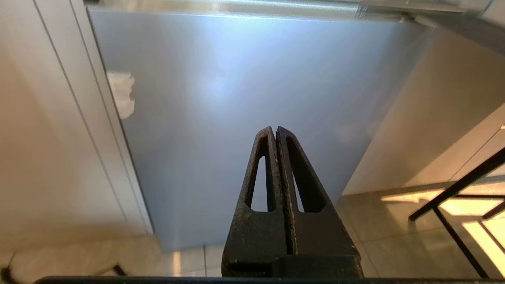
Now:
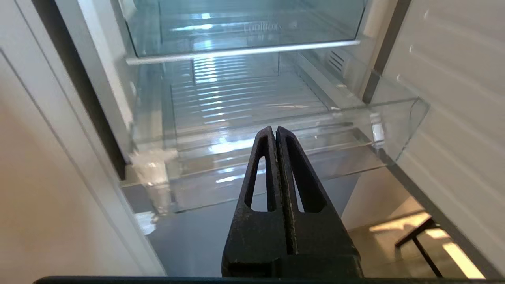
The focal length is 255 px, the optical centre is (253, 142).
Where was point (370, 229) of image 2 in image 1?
[381, 199]
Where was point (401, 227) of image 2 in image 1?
[415, 200]
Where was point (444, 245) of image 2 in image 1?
[463, 223]
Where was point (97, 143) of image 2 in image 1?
out of view
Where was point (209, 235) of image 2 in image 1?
[204, 143]
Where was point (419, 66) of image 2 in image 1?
out of view
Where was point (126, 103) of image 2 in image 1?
out of view
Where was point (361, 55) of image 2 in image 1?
out of view
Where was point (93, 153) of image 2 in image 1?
out of view
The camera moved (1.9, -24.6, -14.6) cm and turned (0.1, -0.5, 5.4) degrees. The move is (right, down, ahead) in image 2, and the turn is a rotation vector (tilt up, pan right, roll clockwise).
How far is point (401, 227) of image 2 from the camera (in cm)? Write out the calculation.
Match in image 1: (415, 200)
Lens distortion: small
Without the rotation = (415, 200) rotated by (-0.1, 0.5, -5.4) degrees = (423, 185)
Shift in y = 185 - 227 = -42 px
Pixels from centre = 185 - 142 = 43 px
Depth = (focal length * move down - pixels from centre * move ahead) / shift = (255 * (-24.6) - 43 * (-14.6)) / (-42) = (-6273 - (-627.8)) / (-42) = -5645.2 / (-42) = 134.4 cm
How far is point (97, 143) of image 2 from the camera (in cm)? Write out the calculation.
Match in image 1: out of view, so can't triangulate
Depth ≈ 51.3 cm
